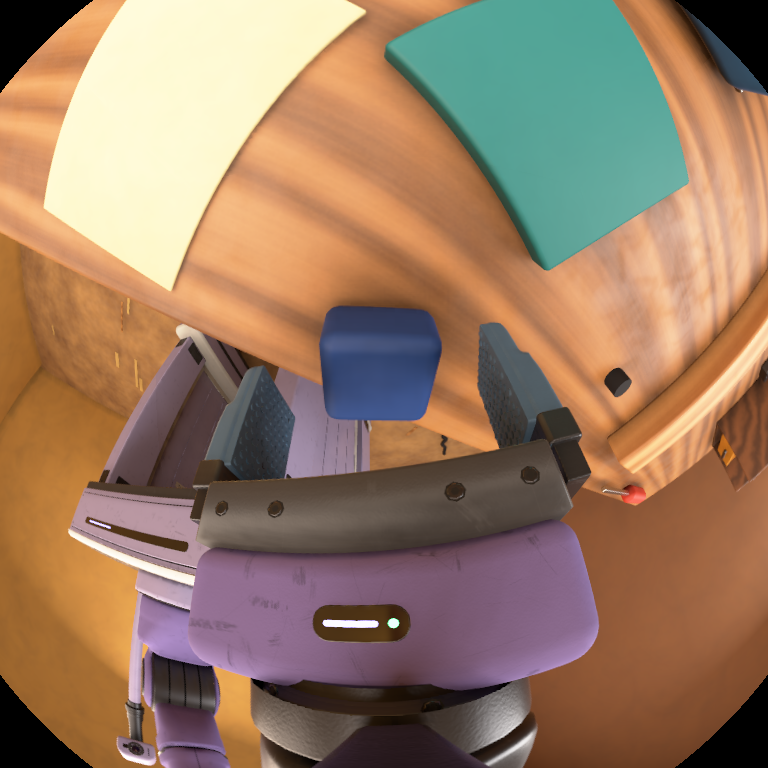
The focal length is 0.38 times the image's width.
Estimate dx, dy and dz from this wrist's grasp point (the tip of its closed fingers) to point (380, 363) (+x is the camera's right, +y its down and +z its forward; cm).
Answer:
(0.2, -0.6, 0.4)

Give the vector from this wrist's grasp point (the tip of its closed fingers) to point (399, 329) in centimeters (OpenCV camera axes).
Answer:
(1.1, -2.2, 0.4)

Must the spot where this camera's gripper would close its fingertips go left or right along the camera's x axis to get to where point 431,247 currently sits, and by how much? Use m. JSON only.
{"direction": "right", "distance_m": 0.028}

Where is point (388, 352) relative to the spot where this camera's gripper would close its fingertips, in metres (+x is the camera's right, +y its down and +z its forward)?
(0.006, -0.011, 0.001)

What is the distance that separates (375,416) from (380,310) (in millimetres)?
58

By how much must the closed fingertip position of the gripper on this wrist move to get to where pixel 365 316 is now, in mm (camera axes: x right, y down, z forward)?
(-5, -30, 10)

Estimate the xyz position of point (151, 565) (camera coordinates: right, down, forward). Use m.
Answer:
(-0.333, 0.260, 0.262)

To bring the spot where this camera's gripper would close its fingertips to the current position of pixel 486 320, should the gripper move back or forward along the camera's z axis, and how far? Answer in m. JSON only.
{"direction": "forward", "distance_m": 0.033}

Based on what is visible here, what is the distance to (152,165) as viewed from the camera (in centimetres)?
8.2

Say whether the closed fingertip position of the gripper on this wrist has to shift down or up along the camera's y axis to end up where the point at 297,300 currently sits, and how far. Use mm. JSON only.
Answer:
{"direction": "up", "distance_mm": 42}

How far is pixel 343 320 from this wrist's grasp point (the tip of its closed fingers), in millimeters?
32

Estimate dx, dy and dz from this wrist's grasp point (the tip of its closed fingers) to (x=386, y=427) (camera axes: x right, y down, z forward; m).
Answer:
(0.017, 0.239, 1.431)

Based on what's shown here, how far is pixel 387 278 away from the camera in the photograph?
0.145 metres

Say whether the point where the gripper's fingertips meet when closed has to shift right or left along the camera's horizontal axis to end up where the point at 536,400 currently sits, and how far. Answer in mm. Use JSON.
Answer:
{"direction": "right", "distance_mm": 50}

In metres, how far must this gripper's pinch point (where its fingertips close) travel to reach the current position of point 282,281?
0.073

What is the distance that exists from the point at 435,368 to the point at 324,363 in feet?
0.178

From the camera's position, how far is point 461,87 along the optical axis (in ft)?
0.217

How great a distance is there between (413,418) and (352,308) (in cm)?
7.0

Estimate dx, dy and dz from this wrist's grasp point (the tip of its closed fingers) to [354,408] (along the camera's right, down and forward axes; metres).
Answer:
(-0.012, 0.017, 0.025)

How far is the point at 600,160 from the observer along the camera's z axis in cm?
7.9
